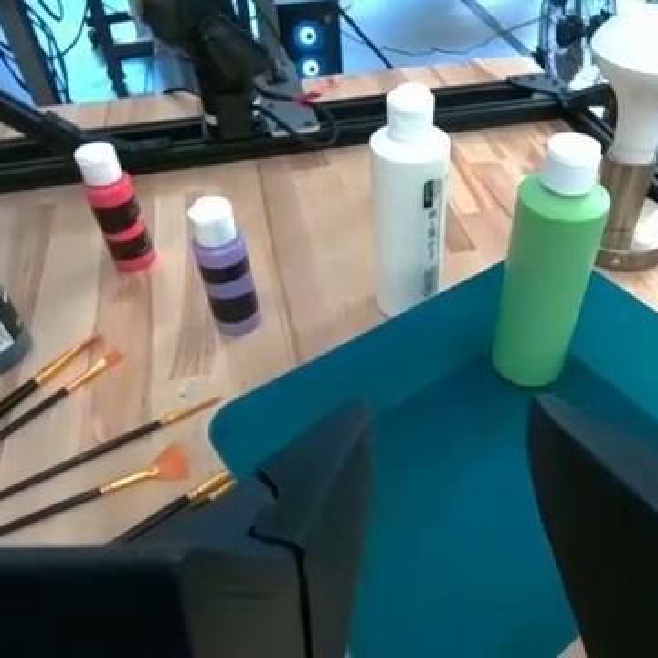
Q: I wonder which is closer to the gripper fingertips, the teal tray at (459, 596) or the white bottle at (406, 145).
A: the teal tray
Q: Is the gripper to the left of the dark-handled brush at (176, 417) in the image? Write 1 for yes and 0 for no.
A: 0
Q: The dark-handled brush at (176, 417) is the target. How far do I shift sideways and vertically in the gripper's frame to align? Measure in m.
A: left 0.158 meters / down 0.134 meters
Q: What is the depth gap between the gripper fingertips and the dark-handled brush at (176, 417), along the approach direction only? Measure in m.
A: roughly 0.237 meters
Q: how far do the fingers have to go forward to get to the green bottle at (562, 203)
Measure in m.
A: roughly 0.214 meters
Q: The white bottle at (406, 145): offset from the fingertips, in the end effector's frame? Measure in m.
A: left 0.011 meters / up 0.030 meters / forward 0.271 meters
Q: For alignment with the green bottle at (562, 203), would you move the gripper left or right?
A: right
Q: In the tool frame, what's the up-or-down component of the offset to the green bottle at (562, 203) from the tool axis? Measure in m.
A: up 0.005 meters
